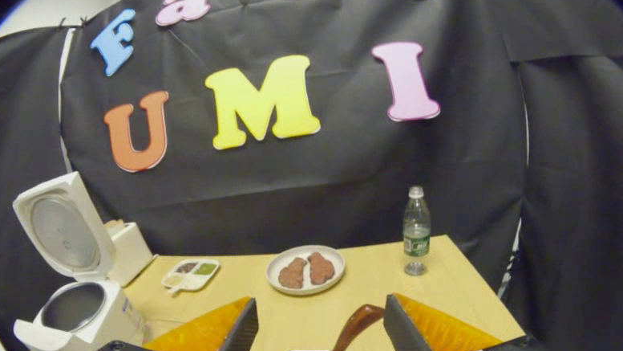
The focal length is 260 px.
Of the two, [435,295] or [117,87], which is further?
[117,87]

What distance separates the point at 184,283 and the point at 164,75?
31.57 inches

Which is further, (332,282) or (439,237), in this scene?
(439,237)

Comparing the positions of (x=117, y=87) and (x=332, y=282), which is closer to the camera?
(x=332, y=282)

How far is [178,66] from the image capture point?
76.4cm

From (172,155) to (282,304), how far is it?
0.661m

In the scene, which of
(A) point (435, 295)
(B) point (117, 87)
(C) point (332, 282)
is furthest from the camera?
(B) point (117, 87)

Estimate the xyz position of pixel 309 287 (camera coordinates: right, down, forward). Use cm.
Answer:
(-0.6, 28.8, 53.3)

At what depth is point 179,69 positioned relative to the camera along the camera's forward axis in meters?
0.766

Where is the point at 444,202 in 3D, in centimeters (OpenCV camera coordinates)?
(43.9, 9.1, 76.2)

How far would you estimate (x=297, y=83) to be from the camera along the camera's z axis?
2.504 feet

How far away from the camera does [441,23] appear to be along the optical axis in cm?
66.2

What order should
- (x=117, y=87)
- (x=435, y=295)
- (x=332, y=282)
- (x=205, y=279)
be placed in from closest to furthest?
(x=435, y=295), (x=332, y=282), (x=205, y=279), (x=117, y=87)

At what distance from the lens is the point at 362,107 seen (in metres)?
0.744

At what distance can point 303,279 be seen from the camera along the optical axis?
0.565 m

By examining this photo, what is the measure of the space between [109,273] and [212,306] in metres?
0.380

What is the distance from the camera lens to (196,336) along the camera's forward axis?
0.278 ft

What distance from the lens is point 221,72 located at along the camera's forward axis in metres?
0.771

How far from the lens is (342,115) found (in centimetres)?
75.5

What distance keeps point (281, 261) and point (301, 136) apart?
1.369ft

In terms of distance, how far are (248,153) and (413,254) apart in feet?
1.898

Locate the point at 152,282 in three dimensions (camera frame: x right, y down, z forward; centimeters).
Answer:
(-49.1, 35.4, 60.9)

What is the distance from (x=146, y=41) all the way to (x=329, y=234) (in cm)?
110.8
